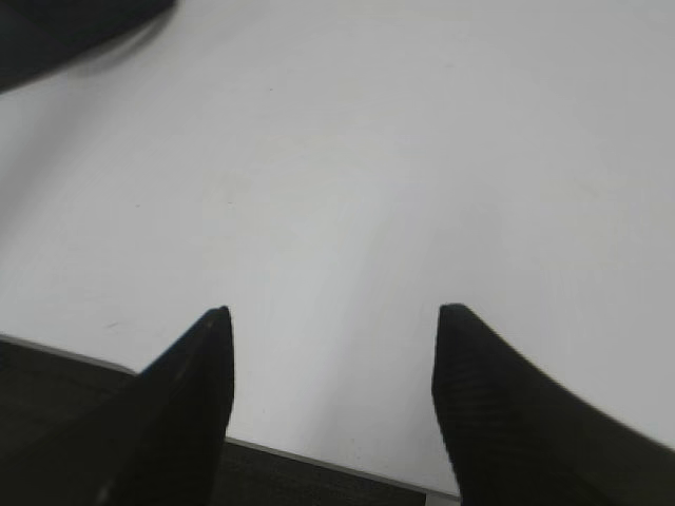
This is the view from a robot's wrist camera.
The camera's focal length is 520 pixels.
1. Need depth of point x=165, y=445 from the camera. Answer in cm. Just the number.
7.4
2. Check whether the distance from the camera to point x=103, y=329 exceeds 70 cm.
no
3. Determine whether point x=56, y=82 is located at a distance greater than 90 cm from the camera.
no
